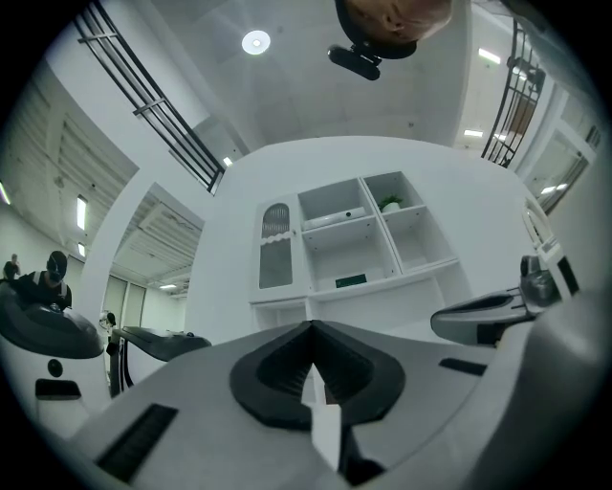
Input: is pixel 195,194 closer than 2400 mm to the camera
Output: Yes.
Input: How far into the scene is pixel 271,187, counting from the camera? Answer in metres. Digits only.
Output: 1.422
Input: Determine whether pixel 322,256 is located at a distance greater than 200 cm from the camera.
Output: No.
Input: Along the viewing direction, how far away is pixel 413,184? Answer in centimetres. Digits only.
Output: 68.4
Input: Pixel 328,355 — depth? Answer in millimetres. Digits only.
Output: 86
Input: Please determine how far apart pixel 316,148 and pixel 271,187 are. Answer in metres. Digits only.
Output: 0.765
